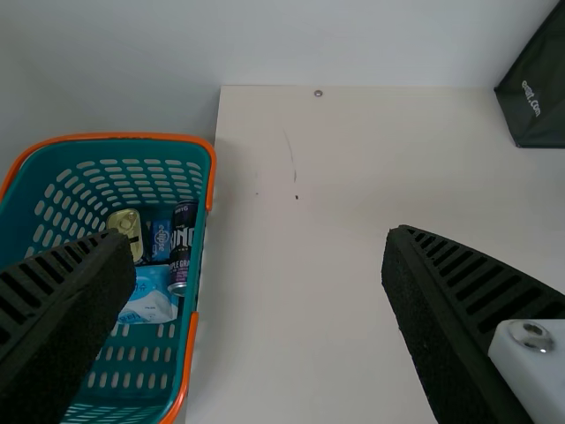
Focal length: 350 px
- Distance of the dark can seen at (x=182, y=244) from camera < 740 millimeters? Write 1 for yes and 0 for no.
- 1
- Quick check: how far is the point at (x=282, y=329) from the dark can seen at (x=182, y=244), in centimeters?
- 22.5 centimeters
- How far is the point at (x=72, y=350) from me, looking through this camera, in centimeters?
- 8.0 centimeters
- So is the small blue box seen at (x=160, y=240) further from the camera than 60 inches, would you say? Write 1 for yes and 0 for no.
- 0
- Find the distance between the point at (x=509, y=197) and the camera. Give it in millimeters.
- 506 millimeters
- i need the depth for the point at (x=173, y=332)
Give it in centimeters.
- 54.2 centimeters
